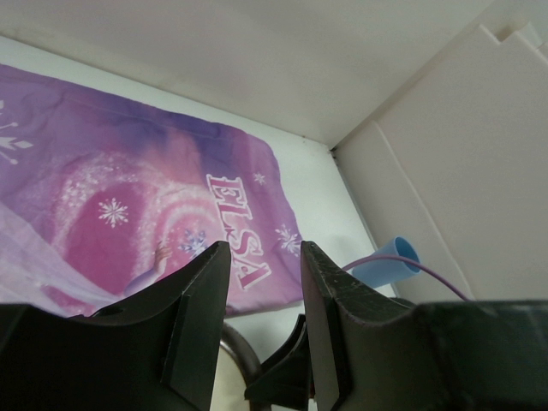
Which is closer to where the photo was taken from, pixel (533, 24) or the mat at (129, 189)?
mat at (129, 189)

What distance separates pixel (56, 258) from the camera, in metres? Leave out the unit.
0.387

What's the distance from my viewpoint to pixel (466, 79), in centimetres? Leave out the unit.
79.1

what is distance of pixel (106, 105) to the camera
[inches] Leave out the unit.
21.7

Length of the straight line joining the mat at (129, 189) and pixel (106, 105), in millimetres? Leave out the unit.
166

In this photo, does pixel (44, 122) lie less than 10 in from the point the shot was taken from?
No.

